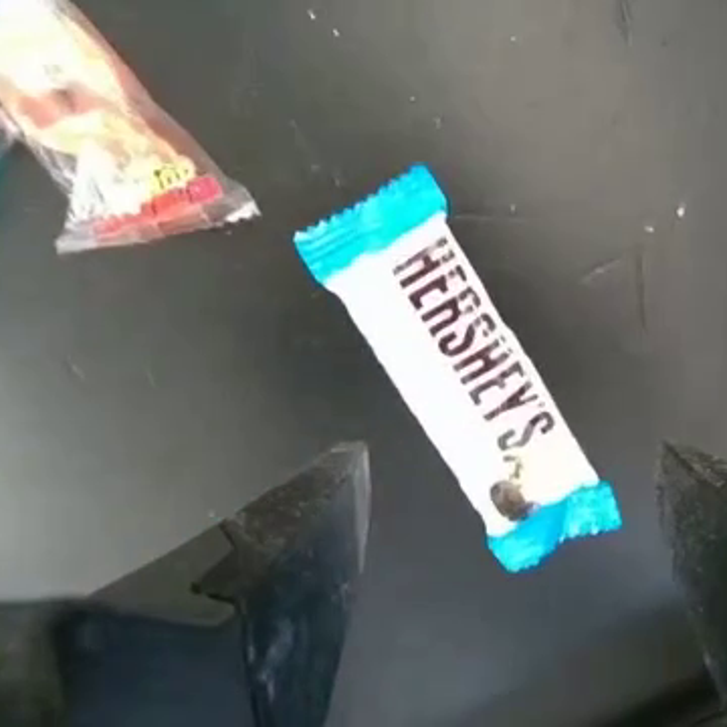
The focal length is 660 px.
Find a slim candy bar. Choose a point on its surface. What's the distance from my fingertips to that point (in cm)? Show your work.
Where the fingertips would meet: at (522, 469), depth ≈ 10.9 cm
Slim candy bar: at (382, 253), depth ≈ 14.5 cm
Forward = object depth - fingertip depth = 14.5 - 10.9 = 3.6 cm
Right of the fingertips ≈ -2.7 cm
Down from the fingertips ≈ -4.2 cm
Total distance = √(forward² + right² + down²) = √(3.6² + (-2.7)² + (-4.2)²) = 6.2 cm
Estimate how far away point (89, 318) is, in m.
0.149
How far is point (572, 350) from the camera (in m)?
0.156
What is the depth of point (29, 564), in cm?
16.2
